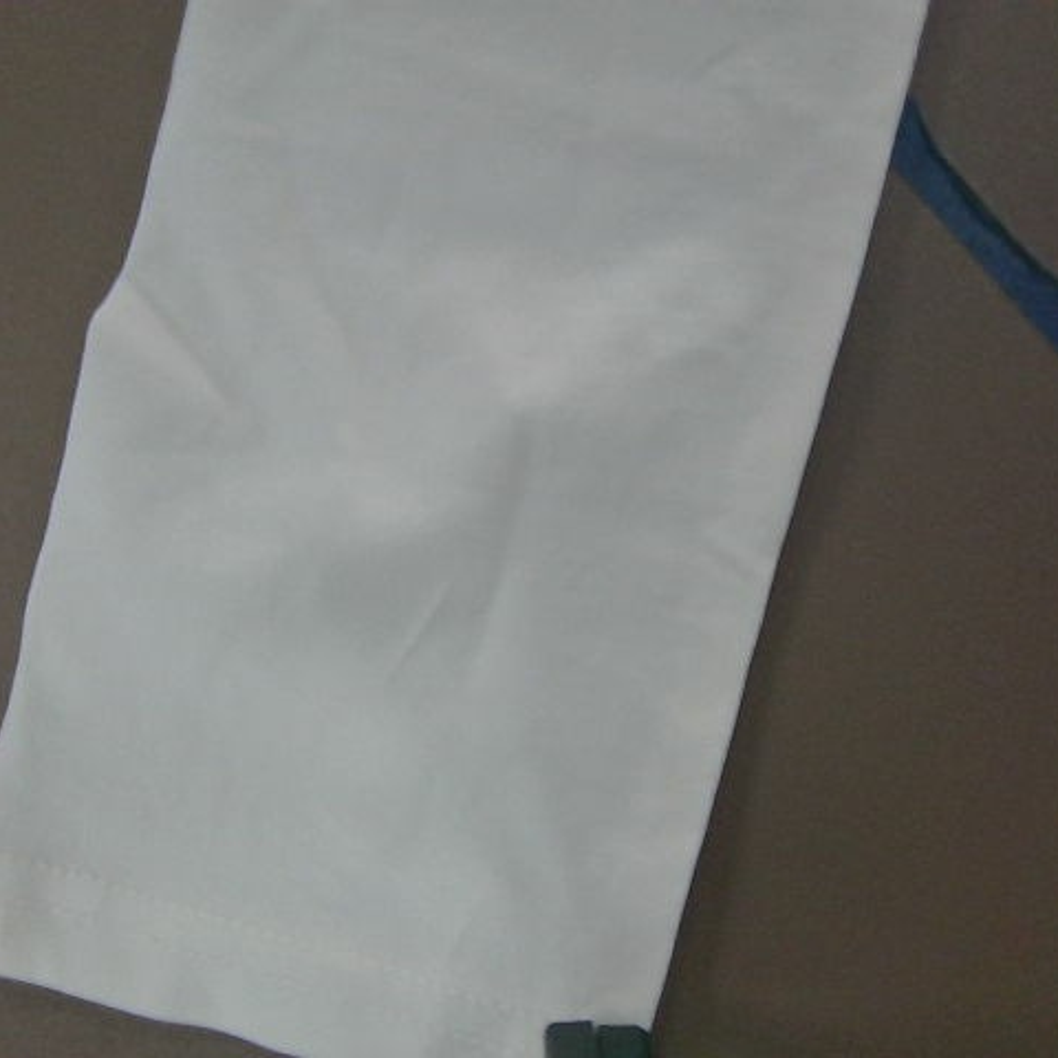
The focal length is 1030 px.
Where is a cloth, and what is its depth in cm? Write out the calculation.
Pixel: (468, 325)
Opposite edges: (78, 388), (771, 571)
Size in pixels = sqrt((771 - 78)**2 + (571 - 388)**2) = 717 px
Real size ~ 12.6 cm
Depth = focal length * real size / size in pixels = 1030 * 12.6 / 717 = 18.1 cm
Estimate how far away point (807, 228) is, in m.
0.169
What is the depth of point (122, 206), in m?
0.189
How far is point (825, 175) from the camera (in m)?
0.169
